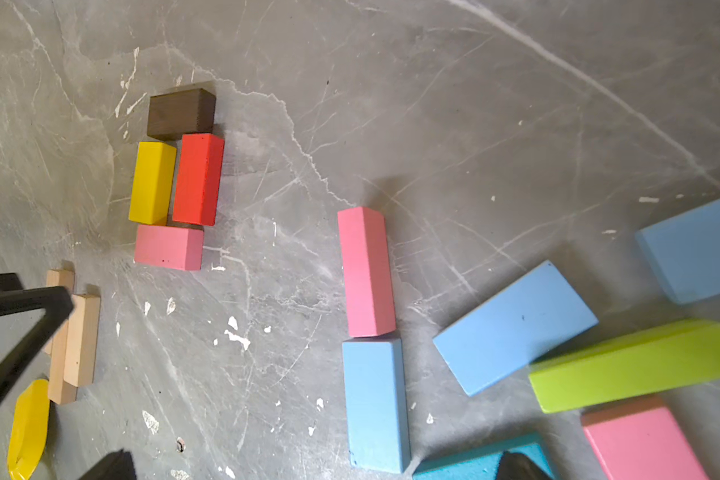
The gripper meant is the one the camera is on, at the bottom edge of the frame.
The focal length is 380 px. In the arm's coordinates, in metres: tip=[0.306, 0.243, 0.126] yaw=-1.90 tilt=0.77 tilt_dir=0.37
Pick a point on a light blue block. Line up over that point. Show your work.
Light blue block: pixel (535, 313)
Going straight down, the gripper lands at: (432, 382)
Gap right in the image ~ 0.047 m
Gap up in the image ~ 0.035 m
Image right, in the arm's axes = (cos(yaw), sin(yaw)) = (cos(-1.90), sin(-1.90)) = (-0.323, -0.946)
Image up, in the arm's axes = (-sin(yaw), cos(yaw)) = (0.946, -0.323)
Move = gap right * image right + gap up * image up = 0.047 * (-0.323, -0.946) + 0.035 * (0.946, -0.323) = (0.018, -0.056) m
Target = tip + move = (0.306, 0.243) + (0.018, -0.056) = (0.324, 0.187) m
Length of the move = sqrt(0.018**2 + (-0.056)**2) = 0.059 m
Lined up before moving (within 0.02 m)? 0.059 >= 0.02, so no
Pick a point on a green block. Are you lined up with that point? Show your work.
Green block: pixel (682, 353)
Going straight down, the gripper lands at: (432, 382)
Gap right in the image ~ 0.089 m
Gap up in the image ~ 0.024 m
Image right, in the arm's axes = (cos(yaw), sin(yaw)) = (cos(-1.90), sin(-1.90)) = (-0.323, -0.946)
Image up, in the arm's axes = (-sin(yaw), cos(yaw)) = (0.946, -0.323)
Move = gap right * image right + gap up * image up = 0.089 * (-0.323, -0.946) + 0.024 * (0.946, -0.323) = (-0.006, -0.092) m
Target = tip + move = (0.306, 0.243) + (-0.006, -0.092) = (0.300, 0.151) m
Length of the move = sqrt((-0.006)**2 + (-0.092)**2) = 0.092 m
Lined up (within 0.02 m)? 0.092 >= 0.02, so no
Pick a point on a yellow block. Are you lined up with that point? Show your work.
Yellow block: pixel (153, 178)
Going straight down, the gripper lands at: (432, 382)
Gap right in the image ~ -0.203 m
Gap up in the image ~ 0.124 m
Image right, in the arm's axes = (cos(yaw), sin(yaw)) = (cos(-1.90), sin(-1.90)) = (-0.323, -0.946)
Image up, in the arm's axes = (-sin(yaw), cos(yaw)) = (0.946, -0.323)
Move = gap right * image right + gap up * image up = -0.203 * (-0.323, -0.946) + 0.124 * (0.946, -0.323) = (0.183, 0.152) m
Target = tip + move = (0.306, 0.243) + (0.183, 0.152) = (0.489, 0.395) m
Length of the move = sqrt(0.183**2 + 0.152**2) = 0.238 m
Lined up (within 0.02 m)? 0.238 >= 0.02, so no
